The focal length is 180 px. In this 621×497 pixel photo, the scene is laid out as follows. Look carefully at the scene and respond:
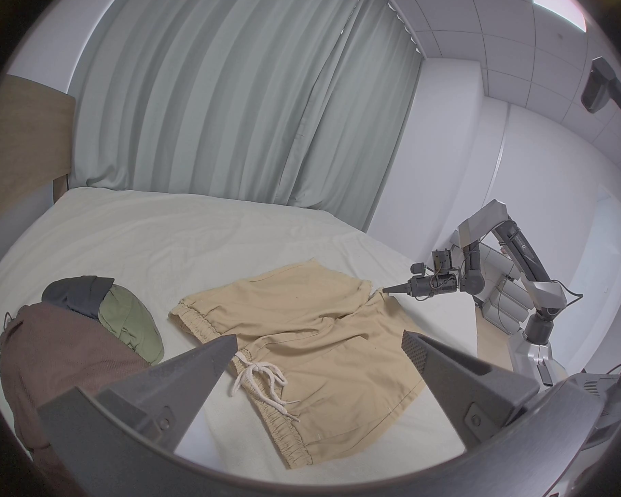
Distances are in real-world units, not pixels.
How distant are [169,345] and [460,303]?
1.084 metres

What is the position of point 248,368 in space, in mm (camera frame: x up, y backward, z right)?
(-154, -196, -81)

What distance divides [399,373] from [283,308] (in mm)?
259

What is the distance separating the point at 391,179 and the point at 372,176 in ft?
1.128

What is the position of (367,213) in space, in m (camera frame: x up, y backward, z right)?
(0.446, -2.172, 0.717)

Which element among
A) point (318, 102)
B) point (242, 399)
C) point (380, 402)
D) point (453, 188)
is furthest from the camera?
point (453, 188)

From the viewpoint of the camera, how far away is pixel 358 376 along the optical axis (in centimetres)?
26.3

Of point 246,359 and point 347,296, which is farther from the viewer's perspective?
point 347,296

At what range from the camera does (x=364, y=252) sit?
924 millimetres

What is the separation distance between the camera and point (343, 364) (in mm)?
281

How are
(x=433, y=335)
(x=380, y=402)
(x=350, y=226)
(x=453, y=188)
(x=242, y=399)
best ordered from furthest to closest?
(x=453, y=188), (x=350, y=226), (x=433, y=335), (x=380, y=402), (x=242, y=399)

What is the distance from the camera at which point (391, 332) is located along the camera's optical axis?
39.6 centimetres

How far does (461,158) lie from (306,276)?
2.458m

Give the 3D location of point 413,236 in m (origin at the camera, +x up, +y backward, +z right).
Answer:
(0.153, -2.098, 1.330)

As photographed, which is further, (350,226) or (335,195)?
(335,195)

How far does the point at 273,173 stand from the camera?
1264mm

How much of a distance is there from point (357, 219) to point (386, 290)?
1.779 m

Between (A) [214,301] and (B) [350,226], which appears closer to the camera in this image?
(A) [214,301]

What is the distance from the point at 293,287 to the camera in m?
0.422

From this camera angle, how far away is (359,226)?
7.280 feet

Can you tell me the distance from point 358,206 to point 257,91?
1.583 m

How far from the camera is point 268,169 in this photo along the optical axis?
4.022ft

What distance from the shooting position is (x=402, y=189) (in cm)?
202.9
